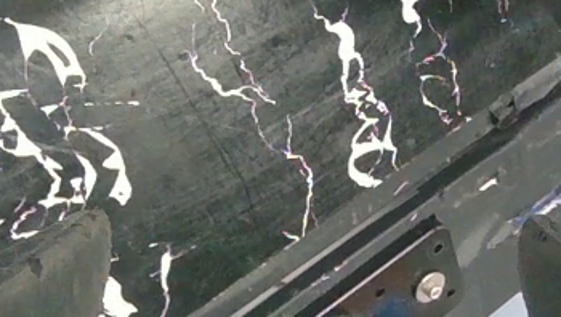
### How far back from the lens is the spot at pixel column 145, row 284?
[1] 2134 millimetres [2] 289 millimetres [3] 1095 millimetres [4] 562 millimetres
[2] 289 millimetres

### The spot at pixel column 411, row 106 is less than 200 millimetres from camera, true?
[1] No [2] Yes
[1] No

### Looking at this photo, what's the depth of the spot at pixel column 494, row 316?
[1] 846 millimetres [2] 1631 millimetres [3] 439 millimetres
[3] 439 millimetres

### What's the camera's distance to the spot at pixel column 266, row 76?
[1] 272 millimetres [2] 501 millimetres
[1] 272 millimetres

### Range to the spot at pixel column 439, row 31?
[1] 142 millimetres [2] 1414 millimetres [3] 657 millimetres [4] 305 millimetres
[4] 305 millimetres

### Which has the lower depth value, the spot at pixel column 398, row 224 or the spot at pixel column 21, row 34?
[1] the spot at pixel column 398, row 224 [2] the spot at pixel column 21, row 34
[2] the spot at pixel column 21, row 34

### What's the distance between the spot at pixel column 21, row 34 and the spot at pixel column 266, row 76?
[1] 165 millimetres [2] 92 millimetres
[2] 92 millimetres

